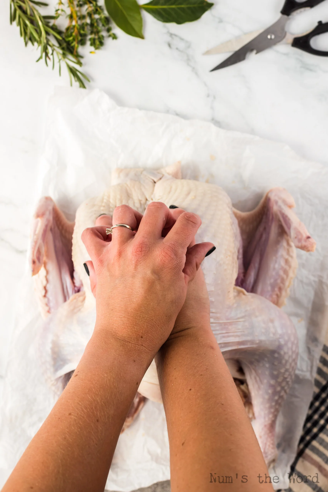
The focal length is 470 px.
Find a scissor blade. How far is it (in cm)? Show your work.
Pixel: (257, 43)
Opposite edges: (211, 71), (287, 20)
Span in pixels = √((287 − 211)² + (71 − 20)²) = 92 px
Real span ≈ 11.6 cm
Distance = focal length × real span ÷ span in pixels = 470 × 11.6 ÷ 92 = 59.3 cm
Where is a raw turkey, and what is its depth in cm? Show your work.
Pixel: (227, 278)
Opposite edges: (33, 243), (291, 322)
Span in pixels = √((291 − 33)² + (322 − 243)²) = 270 px
Real span ≈ 29.4 cm
Distance = focal length × real span ÷ span in pixels = 470 × 29.4 ÷ 270 = 51.2 cm
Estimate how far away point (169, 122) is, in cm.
59.7
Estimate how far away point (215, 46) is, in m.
0.611
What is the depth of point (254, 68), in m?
0.604
